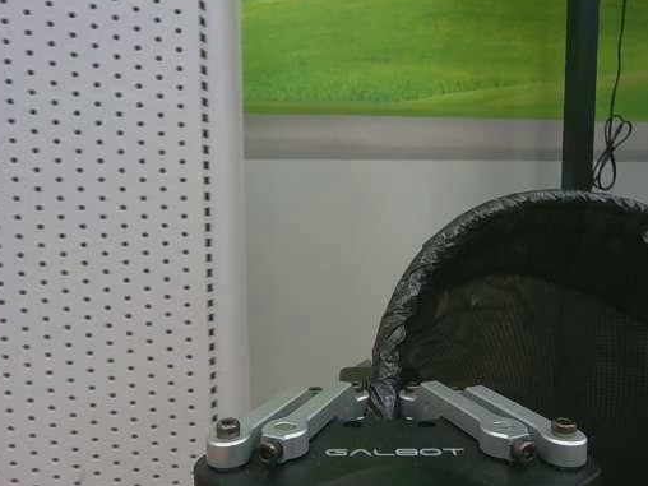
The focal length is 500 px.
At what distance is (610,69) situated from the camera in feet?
3.421

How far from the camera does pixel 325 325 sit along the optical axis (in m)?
1.013

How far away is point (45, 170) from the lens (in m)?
0.437

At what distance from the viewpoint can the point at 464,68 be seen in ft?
3.309

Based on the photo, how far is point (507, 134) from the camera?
1027 mm

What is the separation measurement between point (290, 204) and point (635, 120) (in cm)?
77.3

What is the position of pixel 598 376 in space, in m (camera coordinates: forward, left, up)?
(0.260, -0.149, -0.073)

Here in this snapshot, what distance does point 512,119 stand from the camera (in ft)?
3.367

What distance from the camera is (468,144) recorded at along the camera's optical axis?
1.019 metres

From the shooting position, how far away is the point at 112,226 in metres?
0.446

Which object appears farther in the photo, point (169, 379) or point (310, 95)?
point (310, 95)

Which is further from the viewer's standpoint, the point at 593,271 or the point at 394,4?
the point at 394,4

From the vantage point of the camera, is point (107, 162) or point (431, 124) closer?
point (107, 162)

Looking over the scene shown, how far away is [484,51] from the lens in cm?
101.0

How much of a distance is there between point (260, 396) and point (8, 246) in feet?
2.147

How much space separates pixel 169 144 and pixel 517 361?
0.338 metres

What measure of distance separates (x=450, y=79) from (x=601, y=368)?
0.852 meters

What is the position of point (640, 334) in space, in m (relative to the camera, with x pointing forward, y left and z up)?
(0.258, -0.171, -0.050)

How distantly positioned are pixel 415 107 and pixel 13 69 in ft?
2.402

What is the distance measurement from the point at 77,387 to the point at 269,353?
574 mm

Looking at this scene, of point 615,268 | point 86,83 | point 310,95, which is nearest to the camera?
point 615,268

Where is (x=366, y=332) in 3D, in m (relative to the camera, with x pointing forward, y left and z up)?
(1.019, -0.089, -0.183)

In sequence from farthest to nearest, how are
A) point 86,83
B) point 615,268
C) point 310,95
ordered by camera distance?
point 310,95 → point 86,83 → point 615,268
